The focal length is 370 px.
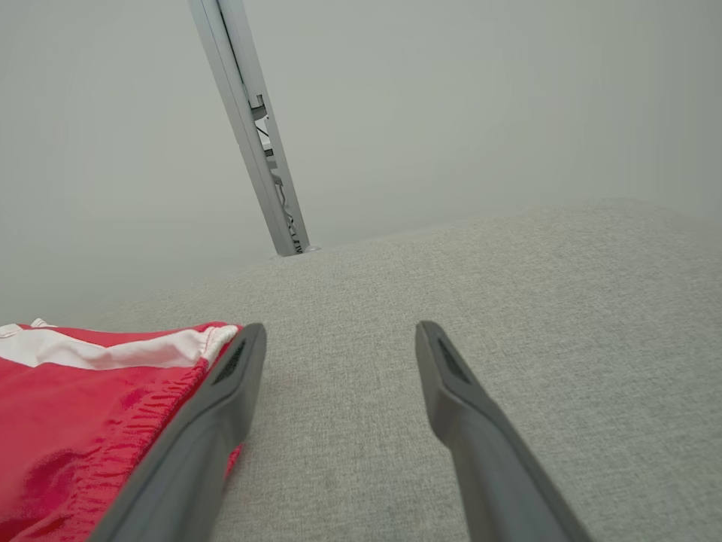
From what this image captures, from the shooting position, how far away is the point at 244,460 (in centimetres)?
17.7

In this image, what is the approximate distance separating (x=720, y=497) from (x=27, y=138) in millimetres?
833

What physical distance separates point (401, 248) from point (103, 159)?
0.53m

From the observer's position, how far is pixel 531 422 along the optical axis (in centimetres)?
17.7

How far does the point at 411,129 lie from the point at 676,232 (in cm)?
40.7

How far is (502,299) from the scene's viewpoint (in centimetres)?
26.4

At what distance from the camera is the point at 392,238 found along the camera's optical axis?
412 mm

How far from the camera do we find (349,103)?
1.964 ft

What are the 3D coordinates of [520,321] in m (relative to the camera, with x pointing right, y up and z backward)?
(0.101, -0.032, -0.242)

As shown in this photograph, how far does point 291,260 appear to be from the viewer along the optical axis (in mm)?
402

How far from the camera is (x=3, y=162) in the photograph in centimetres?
55.7

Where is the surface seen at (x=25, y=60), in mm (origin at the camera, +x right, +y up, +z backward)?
(-483, 306, -506)

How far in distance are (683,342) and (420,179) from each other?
502 millimetres

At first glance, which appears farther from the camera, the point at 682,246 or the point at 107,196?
the point at 107,196

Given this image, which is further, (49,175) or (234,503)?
(49,175)

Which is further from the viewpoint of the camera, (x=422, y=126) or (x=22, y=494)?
(x=422, y=126)

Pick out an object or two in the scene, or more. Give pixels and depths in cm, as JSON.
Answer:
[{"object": "slim grey metal post", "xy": [253, 128], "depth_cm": 59.9}]

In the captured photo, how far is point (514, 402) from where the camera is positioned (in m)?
0.19
